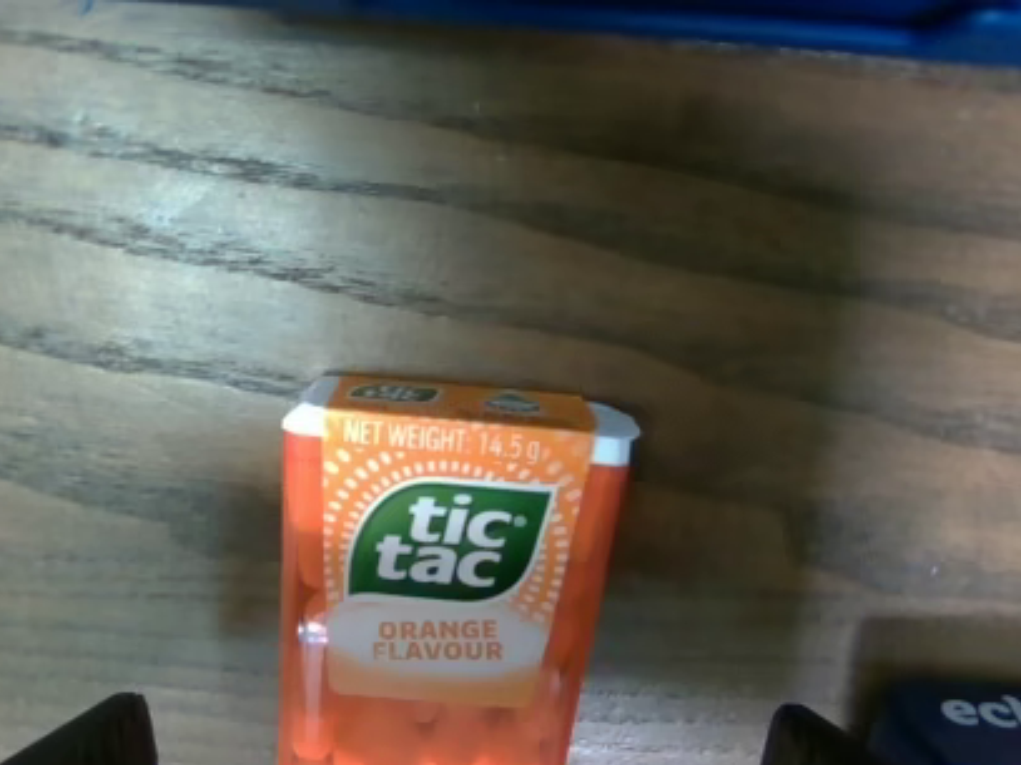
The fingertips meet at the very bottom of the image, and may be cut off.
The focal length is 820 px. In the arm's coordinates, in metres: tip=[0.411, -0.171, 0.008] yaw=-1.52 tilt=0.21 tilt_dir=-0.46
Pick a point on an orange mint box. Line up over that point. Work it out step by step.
Orange mint box: at (440, 638)
Where the gripper would land: (443, 739)
Gap right in the image ≈ 0.000 m
Gap up in the image ≈ 0.014 m
Image right, in the arm's axes = (cos(yaw), sin(yaw)) = (cos(-1.52), sin(-1.52)) = (0.051, -0.999)
Image up, in the arm's axes = (-sin(yaw), cos(yaw)) = (0.999, 0.051)
Move = gap right × image right + gap up × image up = 0.000 × (0.051, -0.999) + 0.014 × (0.999, 0.051) = (0.014, 0.001) m
Target = tip + move = (0.411, -0.171) + (0.014, 0.001) = (0.425, -0.170) m
Length of the move = √(0.014² + 0.001²) = 0.014 m
Lined up before the move (within 0.02 m)? 0.014 < 0.02, so yes
